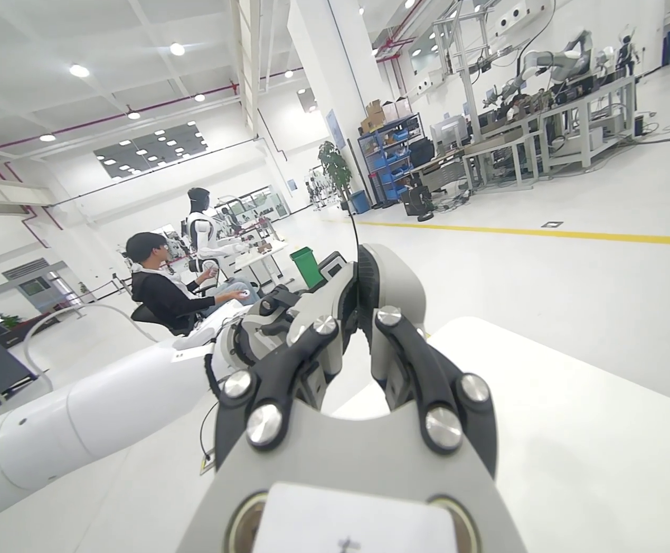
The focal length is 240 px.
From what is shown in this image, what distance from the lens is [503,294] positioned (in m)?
1.46

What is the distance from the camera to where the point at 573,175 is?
2.48 meters

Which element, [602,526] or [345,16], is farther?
[345,16]

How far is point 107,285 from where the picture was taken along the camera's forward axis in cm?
613.2

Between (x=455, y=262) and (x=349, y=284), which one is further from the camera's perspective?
(x=455, y=262)

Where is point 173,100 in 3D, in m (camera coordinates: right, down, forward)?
(-3.880, -4.295, 5.783)

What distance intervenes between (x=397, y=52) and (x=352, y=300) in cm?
815.1

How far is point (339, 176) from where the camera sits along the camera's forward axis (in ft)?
17.46

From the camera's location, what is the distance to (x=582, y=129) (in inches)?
91.84

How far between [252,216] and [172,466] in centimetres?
560.7

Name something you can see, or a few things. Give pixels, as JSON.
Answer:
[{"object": "zip tie", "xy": [356, 236]}]

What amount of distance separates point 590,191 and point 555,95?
1446 millimetres

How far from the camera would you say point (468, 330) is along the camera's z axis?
19.74 inches

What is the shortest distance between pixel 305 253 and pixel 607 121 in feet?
13.26

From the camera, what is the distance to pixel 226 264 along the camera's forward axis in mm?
2699

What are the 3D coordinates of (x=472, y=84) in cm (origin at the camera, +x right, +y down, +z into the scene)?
(223.2, -311.5, 338.4)

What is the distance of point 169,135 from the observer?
19.844 ft

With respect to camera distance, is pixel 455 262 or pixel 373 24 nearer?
pixel 455 262
